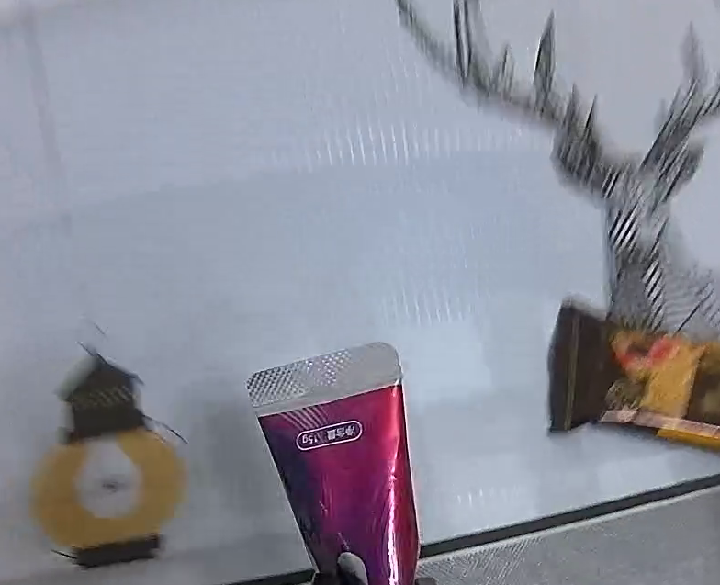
range the surface at column 281, row 334 to the surface at column 346, row 58	10.7cm
Distance (the surface at column 497, row 230, the surface at column 376, row 436)	14.1cm
the surface at column 376, row 436 camera distance	14.9cm
the surface at column 656, row 50 camera depth	26.5cm
closest between the surface at column 129, row 50 and the surface at column 497, row 230	The surface at column 129, row 50
camera depth of the surface at column 346, row 58	24.6cm
the surface at column 281, row 334 distance to camera	25.5cm
